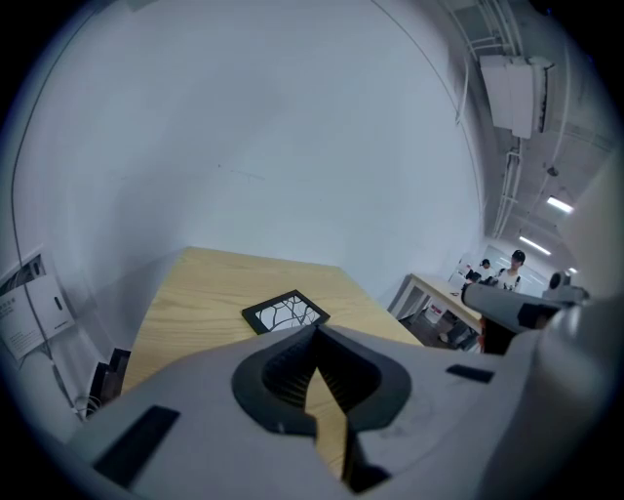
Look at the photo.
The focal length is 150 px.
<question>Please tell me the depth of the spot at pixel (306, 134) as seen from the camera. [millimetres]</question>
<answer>381 mm</answer>
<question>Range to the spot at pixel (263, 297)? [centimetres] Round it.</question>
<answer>31 cm</answer>
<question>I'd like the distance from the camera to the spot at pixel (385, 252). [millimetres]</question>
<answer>783 mm</answer>
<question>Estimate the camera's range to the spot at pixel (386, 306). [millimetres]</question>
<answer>1114 mm</answer>
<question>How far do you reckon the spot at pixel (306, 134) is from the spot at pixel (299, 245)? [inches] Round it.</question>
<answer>15 in</answer>
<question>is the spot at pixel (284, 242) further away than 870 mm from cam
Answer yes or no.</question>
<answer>No</answer>
